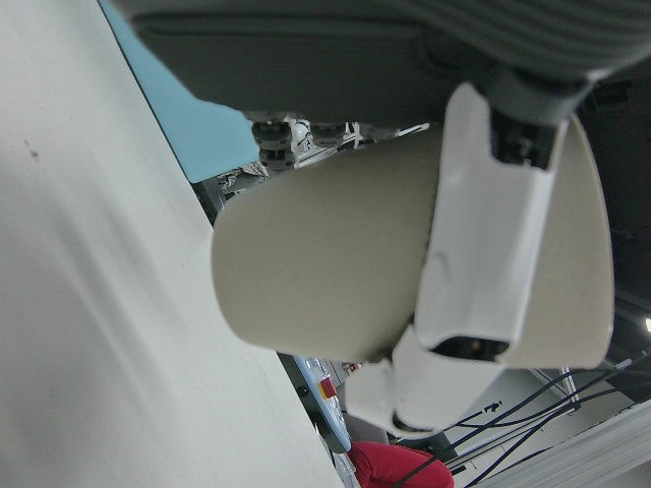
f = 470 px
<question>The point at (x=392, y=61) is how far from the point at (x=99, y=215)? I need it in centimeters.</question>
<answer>22.3</answer>
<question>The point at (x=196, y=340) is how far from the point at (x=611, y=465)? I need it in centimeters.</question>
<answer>60.2</answer>
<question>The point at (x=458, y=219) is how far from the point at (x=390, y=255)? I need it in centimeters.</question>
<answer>2.7</answer>
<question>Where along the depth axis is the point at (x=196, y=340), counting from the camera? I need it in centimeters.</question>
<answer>31.7</answer>
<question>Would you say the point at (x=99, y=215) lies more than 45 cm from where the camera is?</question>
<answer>nope</answer>
